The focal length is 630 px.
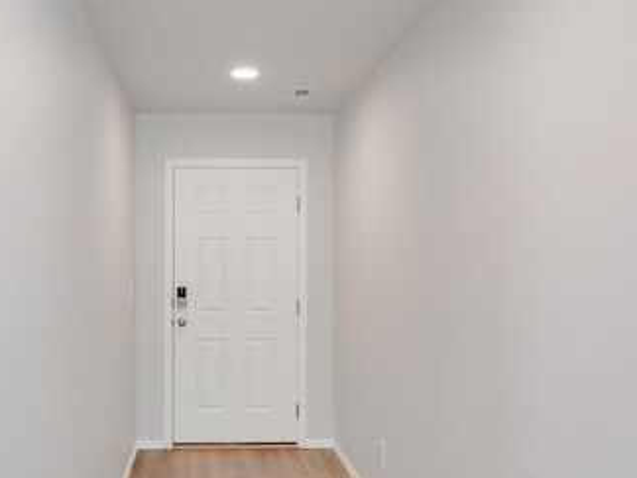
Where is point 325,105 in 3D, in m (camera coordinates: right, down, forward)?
(0.03, -0.89, 4.40)

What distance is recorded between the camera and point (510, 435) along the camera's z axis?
1.94 metres

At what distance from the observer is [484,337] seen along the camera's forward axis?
213 centimetres

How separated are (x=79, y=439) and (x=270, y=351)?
2.27m

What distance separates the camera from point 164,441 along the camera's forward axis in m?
4.38

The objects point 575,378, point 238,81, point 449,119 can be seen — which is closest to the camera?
point 575,378

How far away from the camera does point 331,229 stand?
462 centimetres

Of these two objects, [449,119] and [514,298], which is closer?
[514,298]

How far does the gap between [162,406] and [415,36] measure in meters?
2.99

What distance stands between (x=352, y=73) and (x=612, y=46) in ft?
7.28

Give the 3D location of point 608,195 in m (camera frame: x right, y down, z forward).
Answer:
(0.66, -0.09, 1.54)

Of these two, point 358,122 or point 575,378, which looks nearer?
point 575,378

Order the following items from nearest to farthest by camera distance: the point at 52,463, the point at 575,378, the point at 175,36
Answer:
1. the point at 575,378
2. the point at 52,463
3. the point at 175,36

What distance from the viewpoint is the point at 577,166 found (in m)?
1.67

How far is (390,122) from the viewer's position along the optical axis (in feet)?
10.8

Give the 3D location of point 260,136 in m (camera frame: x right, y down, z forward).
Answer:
(-0.43, -0.72, 4.60)

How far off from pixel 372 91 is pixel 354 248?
939mm

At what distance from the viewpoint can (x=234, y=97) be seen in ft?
13.5

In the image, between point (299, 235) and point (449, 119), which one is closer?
point (449, 119)

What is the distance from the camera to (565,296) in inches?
66.8

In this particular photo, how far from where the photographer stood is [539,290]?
182cm

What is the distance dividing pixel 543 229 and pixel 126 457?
3.03 m

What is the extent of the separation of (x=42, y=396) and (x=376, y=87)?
96.4 inches
